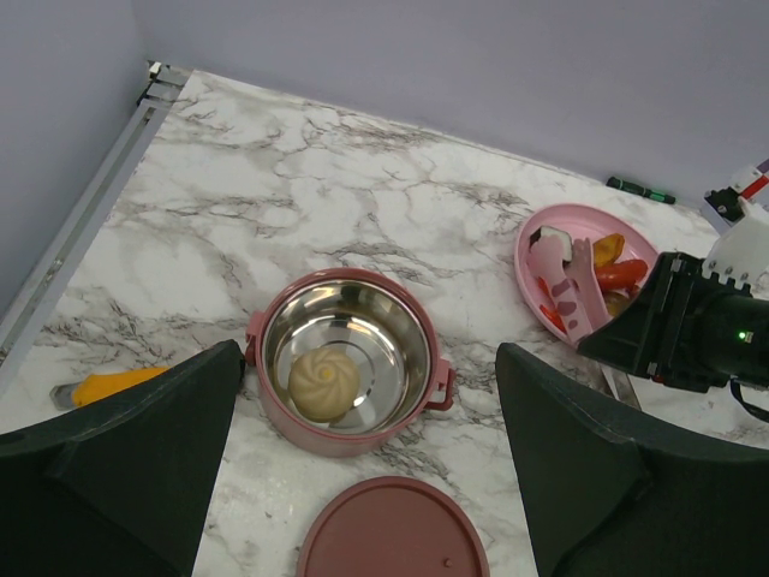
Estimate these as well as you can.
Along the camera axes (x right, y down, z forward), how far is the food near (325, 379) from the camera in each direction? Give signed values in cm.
(-5.1, 6.8, 37.6)
